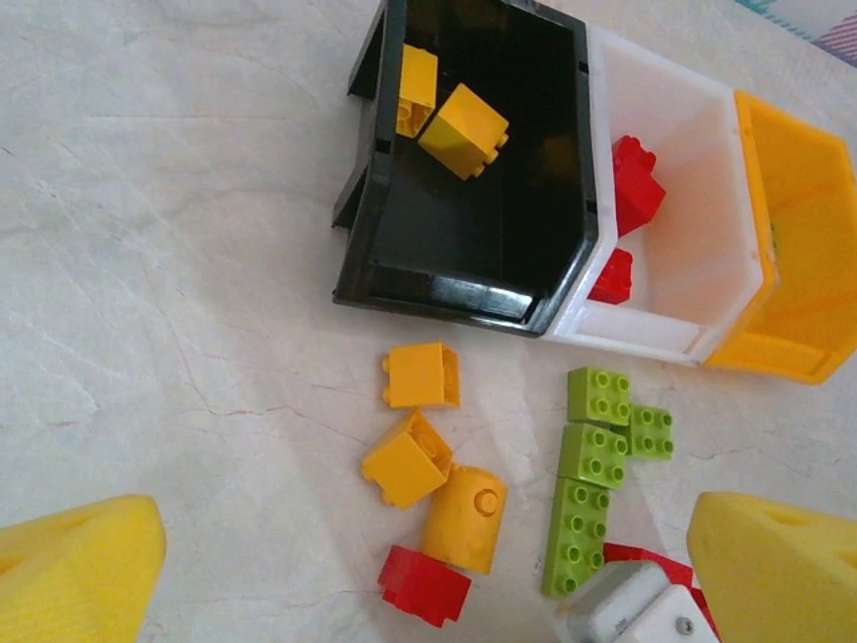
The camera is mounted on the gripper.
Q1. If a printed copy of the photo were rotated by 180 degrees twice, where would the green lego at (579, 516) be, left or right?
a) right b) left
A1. a) right

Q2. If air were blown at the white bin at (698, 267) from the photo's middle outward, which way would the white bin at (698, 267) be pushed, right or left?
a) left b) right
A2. b) right

